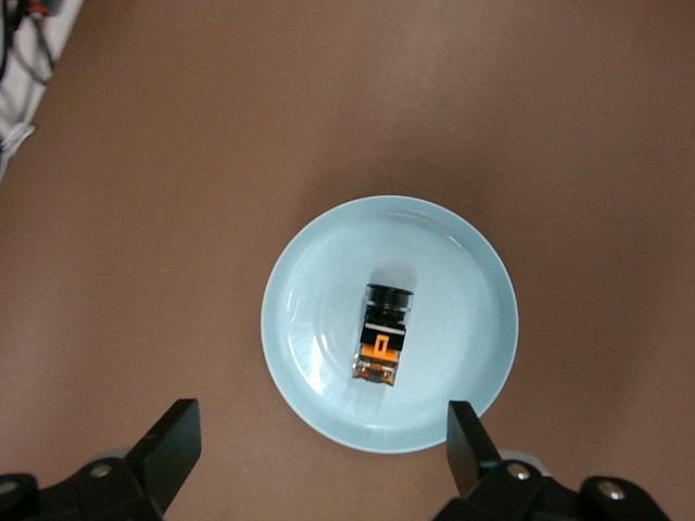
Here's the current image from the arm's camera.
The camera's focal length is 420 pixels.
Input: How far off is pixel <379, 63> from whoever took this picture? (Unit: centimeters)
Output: 32.7 centimeters.
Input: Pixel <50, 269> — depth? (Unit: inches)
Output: 13.0 inches.
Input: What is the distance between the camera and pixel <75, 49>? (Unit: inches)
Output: 13.1 inches.
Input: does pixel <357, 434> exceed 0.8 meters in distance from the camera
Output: No.
